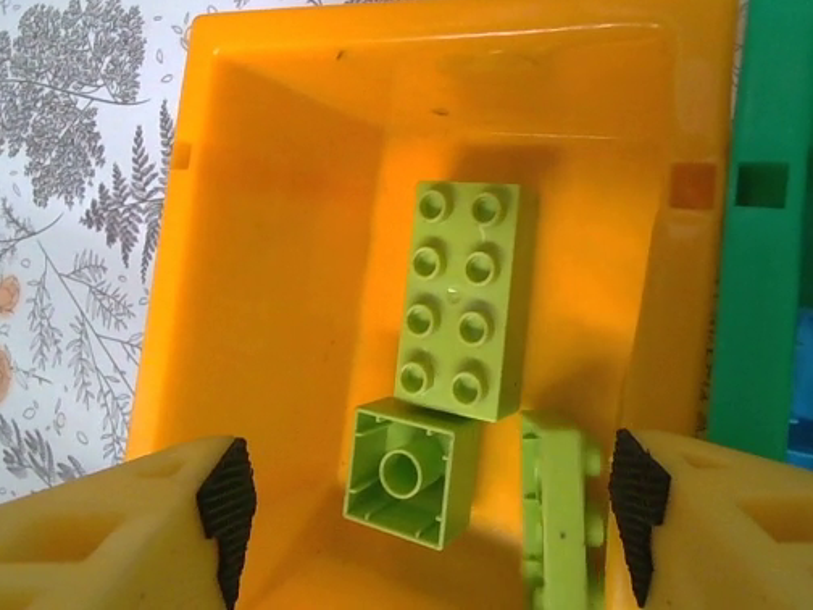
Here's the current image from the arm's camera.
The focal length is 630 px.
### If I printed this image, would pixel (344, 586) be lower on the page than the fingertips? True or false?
True

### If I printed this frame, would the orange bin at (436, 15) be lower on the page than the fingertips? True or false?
False

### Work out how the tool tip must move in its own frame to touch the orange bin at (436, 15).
Right 0.2 cm, up 5.7 cm, forward 5.7 cm

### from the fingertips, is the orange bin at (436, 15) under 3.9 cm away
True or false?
False

